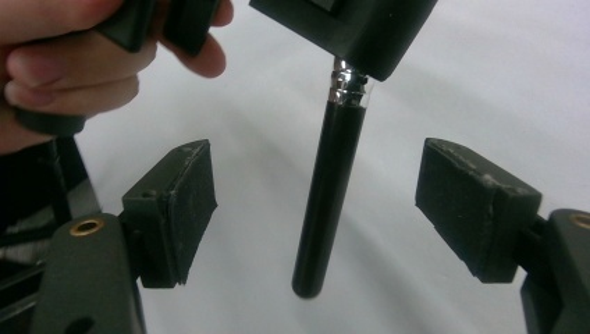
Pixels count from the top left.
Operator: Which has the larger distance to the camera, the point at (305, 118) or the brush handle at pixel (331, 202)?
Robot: the point at (305, 118)
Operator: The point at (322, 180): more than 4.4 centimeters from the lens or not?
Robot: yes
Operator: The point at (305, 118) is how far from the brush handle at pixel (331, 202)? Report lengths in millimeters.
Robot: 148 millimeters
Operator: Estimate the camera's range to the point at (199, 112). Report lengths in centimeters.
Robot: 27.9 centimeters
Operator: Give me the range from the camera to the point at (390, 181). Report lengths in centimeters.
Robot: 18.4 centimeters
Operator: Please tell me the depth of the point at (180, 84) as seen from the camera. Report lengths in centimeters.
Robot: 31.5 centimeters
